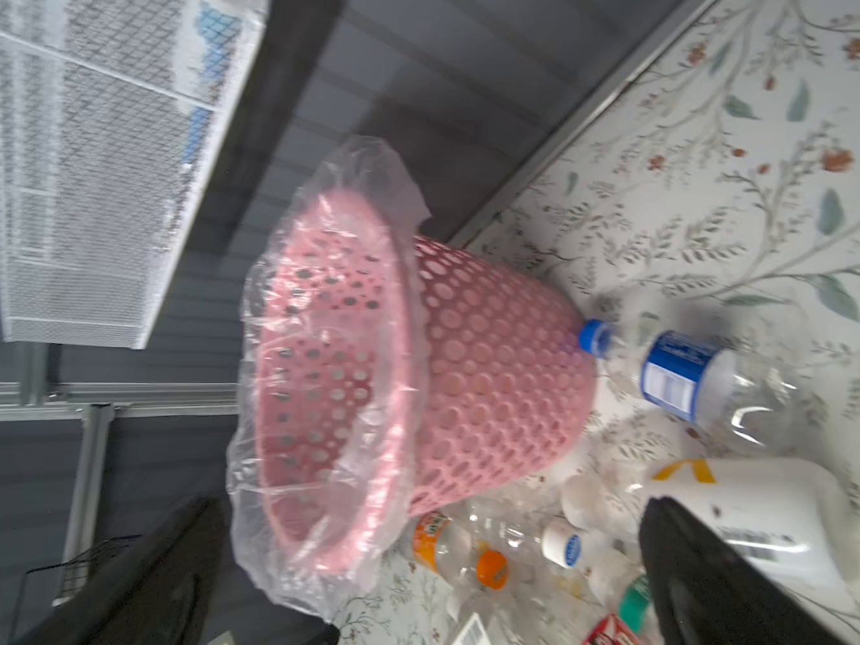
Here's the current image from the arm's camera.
Cutting a strip off one side of this photo to lose the white cap @ x=581, y=487 but keep the white-labelled bottle @ x=774, y=503, which side should I cut, left or right? left
If the white-labelled bottle @ x=774, y=503 gets picked up only if it is not closer to the camera than the white cap @ x=581, y=487, does the white-labelled bottle @ x=774, y=503 get picked up? no
To back away from the white-labelled bottle @ x=774, y=503, should the gripper move toward the right or left side of the image? left
Would a gripper entering from the right border of the photo reach the white cap @ x=581, y=487 sooner than one entering from the left border? yes
For the white-labelled bottle @ x=774, y=503 and the white cap @ x=581, y=487 to be equally far from the camera by moving only the white cap @ x=581, y=487, should the white cap @ x=581, y=487 go toward the camera or away from the camera? toward the camera
